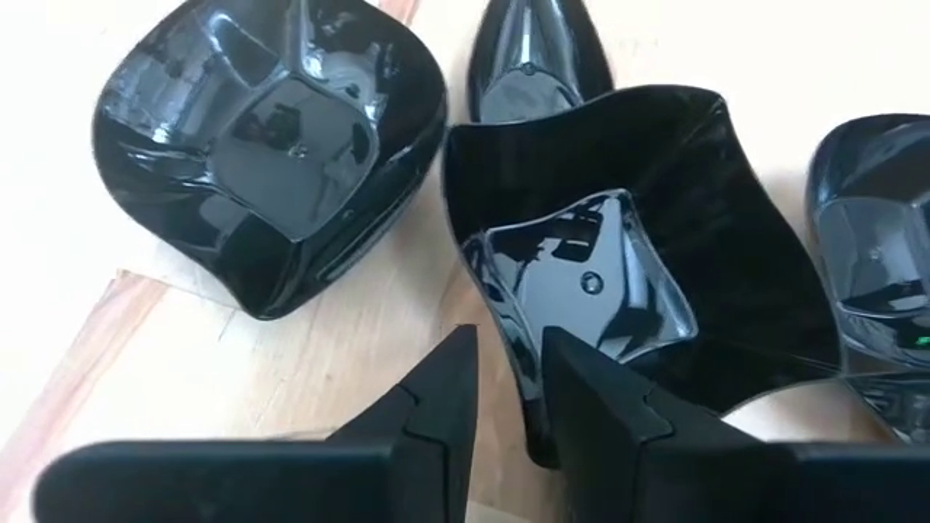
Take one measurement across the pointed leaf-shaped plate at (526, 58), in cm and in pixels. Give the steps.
Physical size ≈ 4.6 cm
Opposite edges: (471, 61), (606, 61)
Apparent size = 606 - 471 = 135 px
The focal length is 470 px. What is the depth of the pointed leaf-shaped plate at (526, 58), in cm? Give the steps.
Depth = focal length × physical size / apparent size = 470 × 4.6 / 135 = 16.0 cm
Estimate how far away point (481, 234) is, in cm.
13.3
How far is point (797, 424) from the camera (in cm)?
14.2
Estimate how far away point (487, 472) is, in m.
0.129
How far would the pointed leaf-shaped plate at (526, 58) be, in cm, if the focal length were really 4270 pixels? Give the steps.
Depth = focal length × physical size / apparent size = 4270 × 4.6 / 135 = 145.5 cm
